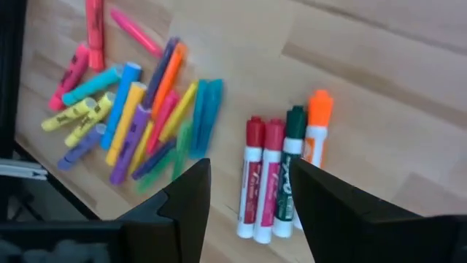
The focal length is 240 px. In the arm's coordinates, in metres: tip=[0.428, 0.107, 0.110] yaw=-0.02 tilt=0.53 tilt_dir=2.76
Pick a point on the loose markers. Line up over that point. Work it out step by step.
Loose markers: at (139, 109)
Where the gripper would land: (304, 133)
Gap right in the picture ≈ -0.186 m
Gap up in the picture ≈ 0.011 m
Picture right, in the arm's axes = (cos(yaw), sin(yaw)) = (cos(-0.02), sin(-0.02)) = (1.000, -0.020)
Picture up, in the arm's axes = (-sin(yaw), cos(yaw)) = (0.020, 1.000)
Move = gap right × picture right + gap up × picture up = -0.186 × (1.000, -0.020) + 0.011 × (0.020, 1.000) = (-0.186, 0.015) m
Target = tip + move = (0.428, 0.107) + (-0.186, 0.015) = (0.242, 0.122) m
Distance to move = √((-0.186)² + 0.015²) = 0.187 m
Already lined up (within 0.02 m)? 0.187 ≥ 0.02, so no
